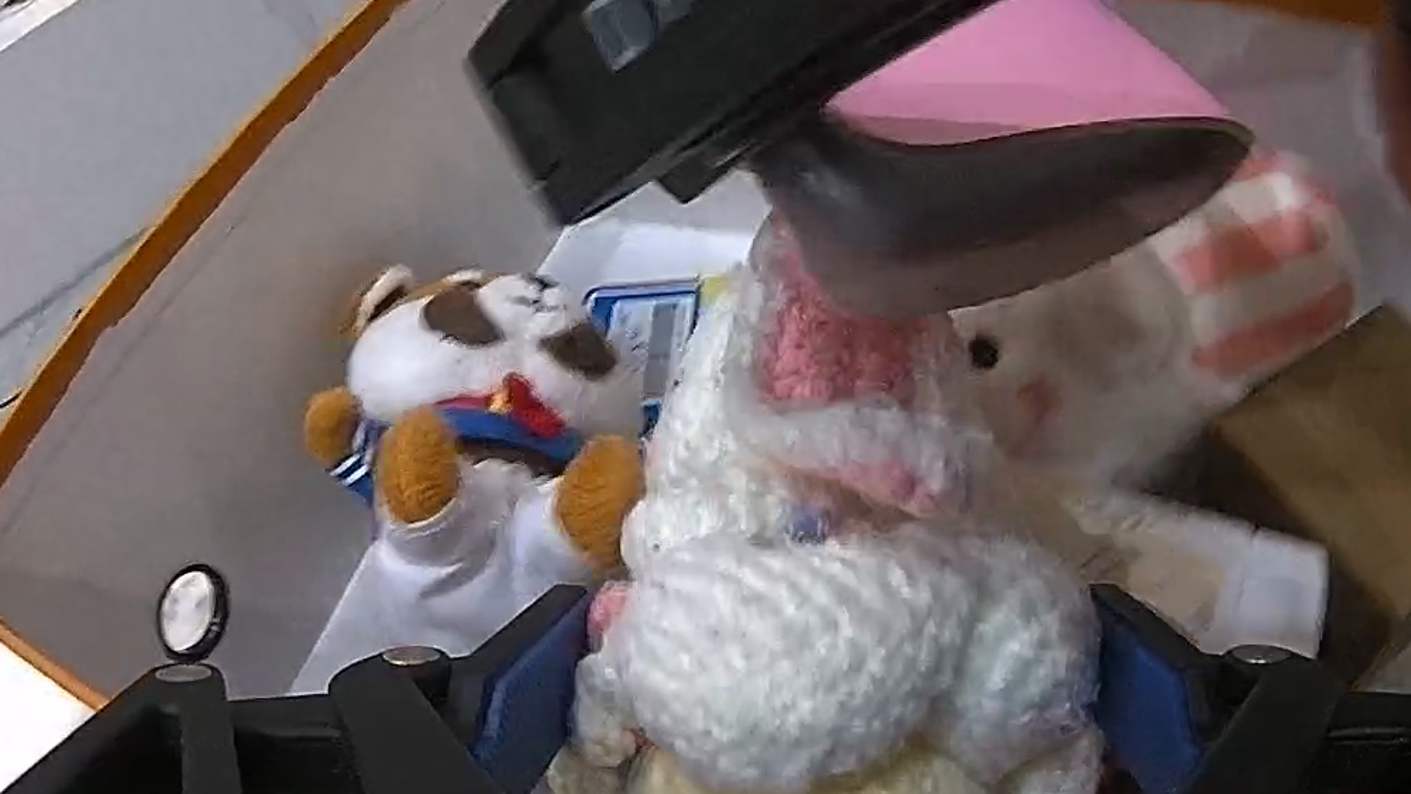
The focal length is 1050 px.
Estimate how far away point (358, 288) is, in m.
0.244
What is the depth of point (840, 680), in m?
0.107
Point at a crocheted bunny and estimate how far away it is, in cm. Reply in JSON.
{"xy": [836, 684], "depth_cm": 10.7}
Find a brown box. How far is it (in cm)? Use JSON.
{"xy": [1369, 449], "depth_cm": 19.1}
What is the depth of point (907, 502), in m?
0.125
